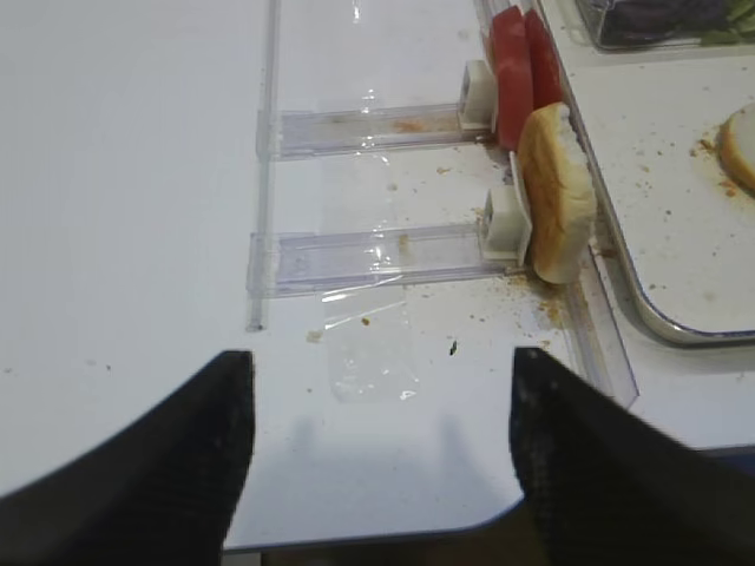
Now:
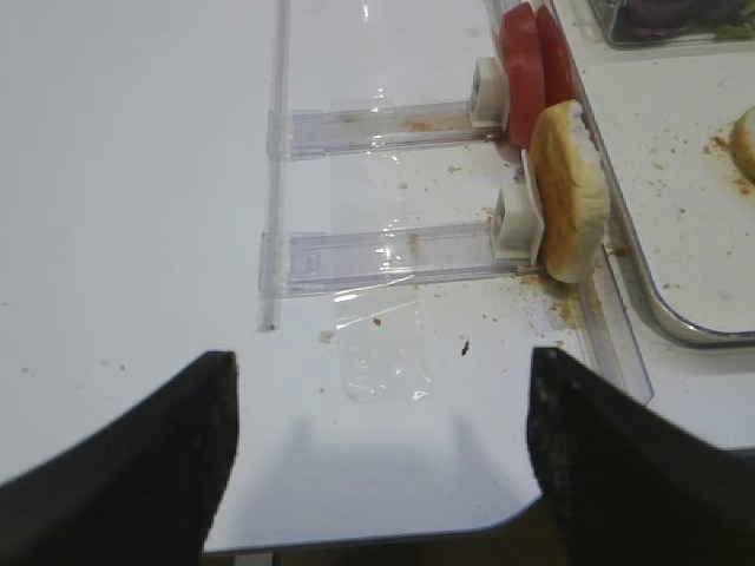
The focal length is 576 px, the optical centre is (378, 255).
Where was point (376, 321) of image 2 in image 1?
[365, 321]
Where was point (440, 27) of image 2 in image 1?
[430, 29]
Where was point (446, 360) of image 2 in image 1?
[433, 360]
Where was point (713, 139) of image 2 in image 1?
[699, 142]
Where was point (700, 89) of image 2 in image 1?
[686, 92]
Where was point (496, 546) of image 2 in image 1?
[482, 545]
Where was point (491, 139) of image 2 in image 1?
[480, 141]
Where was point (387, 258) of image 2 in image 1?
[376, 259]
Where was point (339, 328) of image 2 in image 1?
[327, 328]
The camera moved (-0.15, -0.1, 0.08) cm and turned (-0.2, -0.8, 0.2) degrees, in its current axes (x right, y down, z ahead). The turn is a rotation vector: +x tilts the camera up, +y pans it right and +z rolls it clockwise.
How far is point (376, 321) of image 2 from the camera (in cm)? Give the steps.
In image 1: (365, 321)
Lens distortion: small
Corrected for the turn = (365, 321) rotated by (0.2, 0.8, -0.2) degrees = (373, 319)
Disparity in x = 373 - 376 = -3 px, too small to triangulate
Depth by eye ~ 30.6 cm
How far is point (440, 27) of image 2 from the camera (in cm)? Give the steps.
In image 1: (430, 29)
Lens distortion: small
Corrected for the turn = (430, 29) rotated by (0.2, 0.8, -0.2) degrees = (437, 26)
Disparity in x = 437 - 440 = -3 px, too small to triangulate
Depth by eye ~ 43.9 cm
